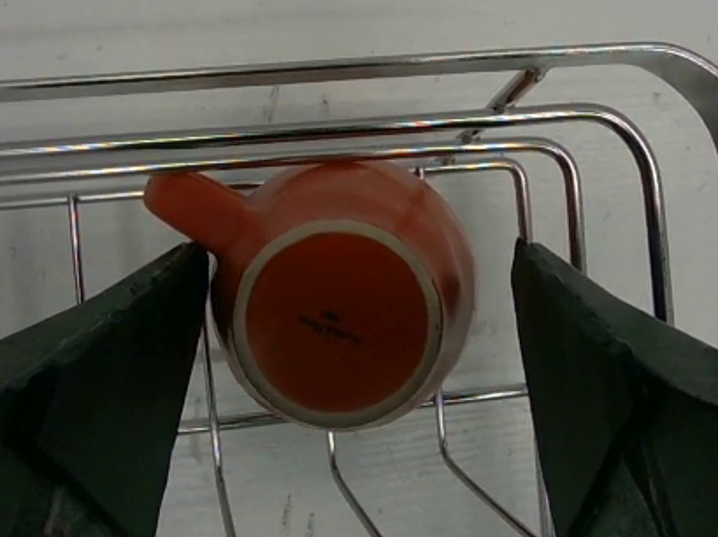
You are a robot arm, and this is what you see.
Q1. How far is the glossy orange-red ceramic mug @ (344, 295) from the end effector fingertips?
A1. about 20 mm

